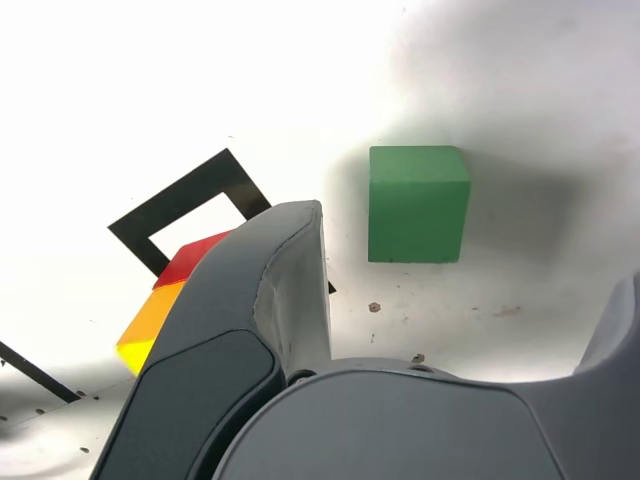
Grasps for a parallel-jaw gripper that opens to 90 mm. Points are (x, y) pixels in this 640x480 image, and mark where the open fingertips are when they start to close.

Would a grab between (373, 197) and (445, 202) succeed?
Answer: No

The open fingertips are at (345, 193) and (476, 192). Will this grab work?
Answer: Yes

